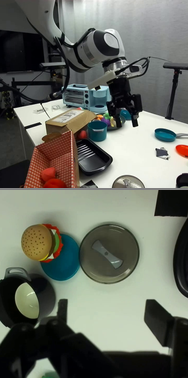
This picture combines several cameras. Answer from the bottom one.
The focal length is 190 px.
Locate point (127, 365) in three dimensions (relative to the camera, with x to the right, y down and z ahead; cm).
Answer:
(1.5, 3.6, 8.8)

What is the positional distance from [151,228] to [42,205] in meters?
0.23

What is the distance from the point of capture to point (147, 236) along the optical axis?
361mm

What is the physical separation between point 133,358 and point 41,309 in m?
0.30

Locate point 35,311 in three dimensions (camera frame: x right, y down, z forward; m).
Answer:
(-0.134, 0.064, 0.428)

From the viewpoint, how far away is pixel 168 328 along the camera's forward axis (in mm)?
134

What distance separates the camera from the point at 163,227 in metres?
0.35

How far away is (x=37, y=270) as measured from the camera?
1.431 feet

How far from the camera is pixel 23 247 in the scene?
0.36m

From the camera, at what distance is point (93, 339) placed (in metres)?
0.43

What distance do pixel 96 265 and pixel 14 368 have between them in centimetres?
32.3

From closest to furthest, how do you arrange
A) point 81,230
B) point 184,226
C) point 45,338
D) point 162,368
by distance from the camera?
1. point 162,368
2. point 45,338
3. point 184,226
4. point 81,230

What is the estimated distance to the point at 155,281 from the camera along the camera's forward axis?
371 mm

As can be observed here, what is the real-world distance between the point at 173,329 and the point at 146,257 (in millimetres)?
264

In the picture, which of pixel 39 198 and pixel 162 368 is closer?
pixel 162 368

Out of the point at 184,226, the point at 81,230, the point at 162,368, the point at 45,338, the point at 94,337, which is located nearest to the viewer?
the point at 162,368

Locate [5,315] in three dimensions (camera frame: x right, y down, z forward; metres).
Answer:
(-0.192, 0.068, 0.397)

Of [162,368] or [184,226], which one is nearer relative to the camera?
[162,368]

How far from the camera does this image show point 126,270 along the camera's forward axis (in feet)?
1.25

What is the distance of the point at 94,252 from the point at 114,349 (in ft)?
0.69

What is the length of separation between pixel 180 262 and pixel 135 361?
10.63 inches

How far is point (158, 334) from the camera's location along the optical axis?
14.8cm

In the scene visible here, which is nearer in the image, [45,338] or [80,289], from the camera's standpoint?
[45,338]
